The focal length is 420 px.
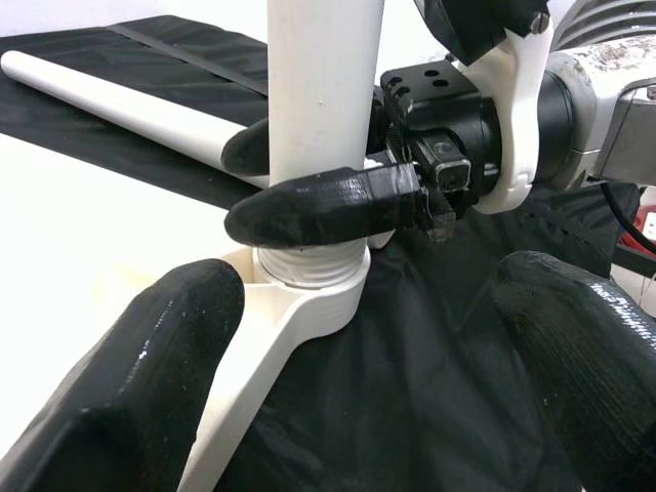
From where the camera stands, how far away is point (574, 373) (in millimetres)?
69

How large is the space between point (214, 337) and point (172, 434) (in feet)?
0.067

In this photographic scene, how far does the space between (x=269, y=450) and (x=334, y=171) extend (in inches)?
4.19

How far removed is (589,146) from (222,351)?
6.30 inches

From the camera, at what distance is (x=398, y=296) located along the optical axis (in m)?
0.224

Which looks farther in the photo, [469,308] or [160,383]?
[469,308]

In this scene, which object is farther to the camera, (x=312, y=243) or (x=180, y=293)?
(x=312, y=243)

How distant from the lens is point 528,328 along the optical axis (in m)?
0.084

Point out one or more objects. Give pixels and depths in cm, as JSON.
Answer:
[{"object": "white plastic leg", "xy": [322, 82], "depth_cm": 13.4}]

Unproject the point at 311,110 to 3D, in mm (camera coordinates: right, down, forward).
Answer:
(-7, -44, 138)

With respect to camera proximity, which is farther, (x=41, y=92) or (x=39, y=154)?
(x=41, y=92)

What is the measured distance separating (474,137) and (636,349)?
0.106 m

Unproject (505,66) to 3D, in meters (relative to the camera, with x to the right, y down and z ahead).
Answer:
(0.057, -0.059, 0.137)

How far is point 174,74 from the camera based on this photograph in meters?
0.412

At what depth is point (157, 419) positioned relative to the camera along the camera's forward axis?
6.0 cm

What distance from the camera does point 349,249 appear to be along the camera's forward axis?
17.3 centimetres

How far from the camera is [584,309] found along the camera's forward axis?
7.0 centimetres

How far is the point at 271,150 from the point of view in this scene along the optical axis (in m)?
0.158
